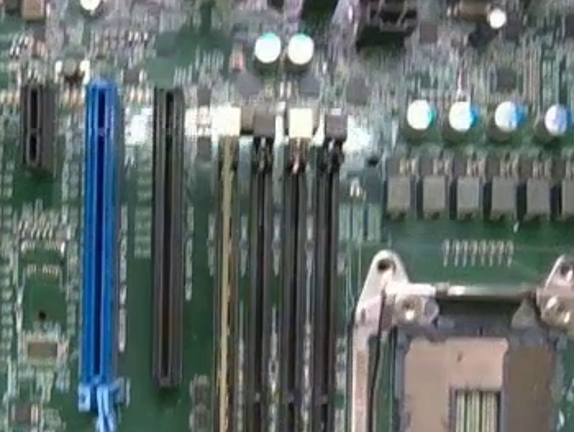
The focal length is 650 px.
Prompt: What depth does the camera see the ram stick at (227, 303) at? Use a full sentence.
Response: The ram stick at (227, 303) is at a depth of 7.7in.

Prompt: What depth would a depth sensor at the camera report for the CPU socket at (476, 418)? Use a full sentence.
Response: The range from the camera to the CPU socket at (476, 418) is 7.9in.

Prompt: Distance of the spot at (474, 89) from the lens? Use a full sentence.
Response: The range from the camera to the spot at (474, 89) is 8.4in.

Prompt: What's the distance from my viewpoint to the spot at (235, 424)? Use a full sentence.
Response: The distance between the lens and the spot at (235, 424) is 7.6in.

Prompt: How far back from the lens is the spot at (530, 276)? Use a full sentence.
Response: The estimated depth of the spot at (530, 276) from the camera is 8.2in.

